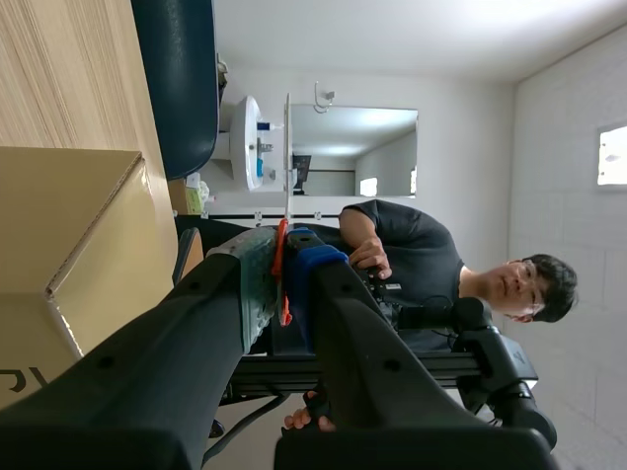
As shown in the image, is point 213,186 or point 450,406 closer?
point 450,406

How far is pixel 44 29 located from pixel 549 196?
2556 mm

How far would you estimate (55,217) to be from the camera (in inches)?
5.89

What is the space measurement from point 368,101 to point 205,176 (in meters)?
1.18

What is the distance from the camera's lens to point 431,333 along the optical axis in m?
1.05

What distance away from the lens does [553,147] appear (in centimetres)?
222.9

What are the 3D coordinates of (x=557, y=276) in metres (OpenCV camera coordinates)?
(0.658, 0.113, 1.023)

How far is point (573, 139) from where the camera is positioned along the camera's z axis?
2.08 meters

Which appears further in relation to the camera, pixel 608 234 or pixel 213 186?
pixel 213 186

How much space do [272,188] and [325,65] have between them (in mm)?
853

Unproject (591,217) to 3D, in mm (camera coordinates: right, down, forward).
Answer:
(1450, -90, 1968)

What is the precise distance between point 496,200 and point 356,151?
1.07m

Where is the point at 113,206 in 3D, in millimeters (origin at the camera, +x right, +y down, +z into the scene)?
(-85, -12, 163)

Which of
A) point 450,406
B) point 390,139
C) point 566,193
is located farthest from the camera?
point 390,139

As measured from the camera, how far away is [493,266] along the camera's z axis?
268.3cm

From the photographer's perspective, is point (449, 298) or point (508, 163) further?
point (508, 163)

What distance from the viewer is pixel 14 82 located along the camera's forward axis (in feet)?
0.81

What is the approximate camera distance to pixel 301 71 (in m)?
2.54

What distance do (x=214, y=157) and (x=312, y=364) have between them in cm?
181.3

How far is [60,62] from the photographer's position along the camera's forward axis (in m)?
0.29

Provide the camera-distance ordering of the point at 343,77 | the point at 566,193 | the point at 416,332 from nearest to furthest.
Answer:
the point at 416,332 < the point at 566,193 < the point at 343,77

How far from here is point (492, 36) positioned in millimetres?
1958

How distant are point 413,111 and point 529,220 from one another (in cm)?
103.8
